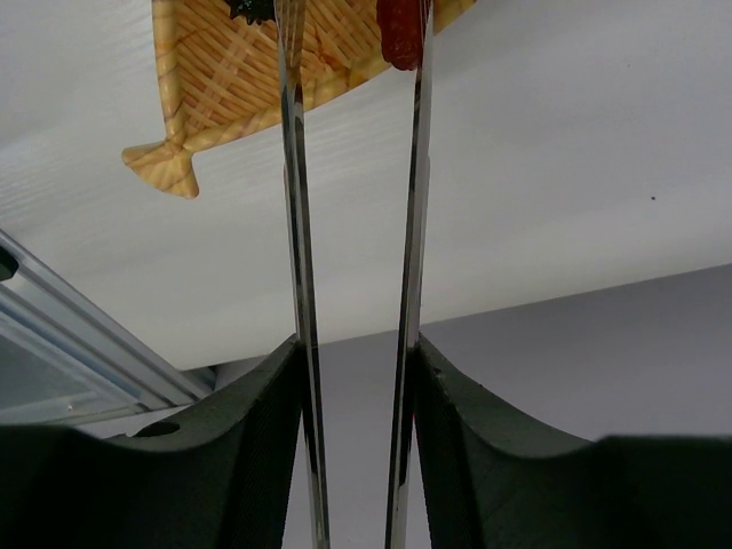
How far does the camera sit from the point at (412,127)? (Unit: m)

Approximately 0.226 metres.

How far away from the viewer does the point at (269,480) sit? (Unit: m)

Approximately 0.089 metres.

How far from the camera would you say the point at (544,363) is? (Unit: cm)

Approximately 35.2 centimetres.

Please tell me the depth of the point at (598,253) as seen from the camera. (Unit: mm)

Approximately 305 millimetres.

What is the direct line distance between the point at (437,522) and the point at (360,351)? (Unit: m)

Approximately 0.302 metres.

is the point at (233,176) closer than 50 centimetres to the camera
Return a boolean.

True

